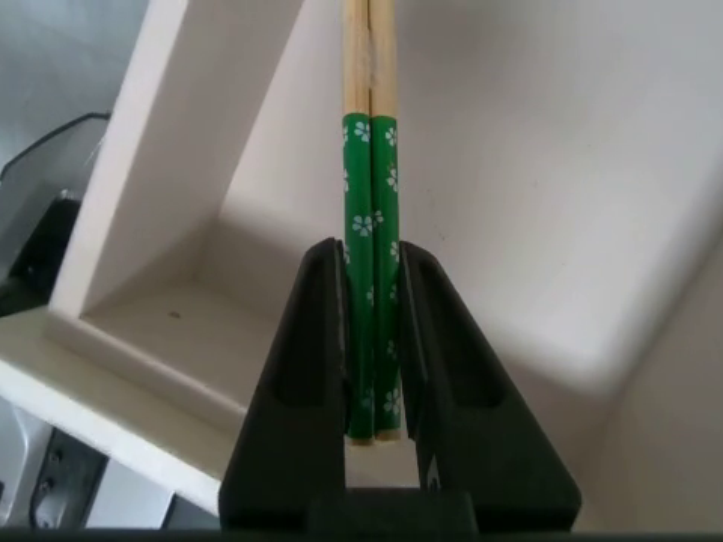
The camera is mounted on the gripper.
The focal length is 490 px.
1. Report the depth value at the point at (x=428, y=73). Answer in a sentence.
Its depth is about 35.8 cm.
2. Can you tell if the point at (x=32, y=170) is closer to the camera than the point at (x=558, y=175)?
No.
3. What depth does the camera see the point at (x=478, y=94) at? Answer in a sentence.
It's roughly 35.7 cm from the lens.
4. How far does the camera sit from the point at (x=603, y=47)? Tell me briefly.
About 34.3 cm.
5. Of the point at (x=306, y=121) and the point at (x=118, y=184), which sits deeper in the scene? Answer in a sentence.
The point at (x=306, y=121) is more distant.
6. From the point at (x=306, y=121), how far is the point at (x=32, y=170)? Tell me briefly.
Straight line: 41.6 cm.
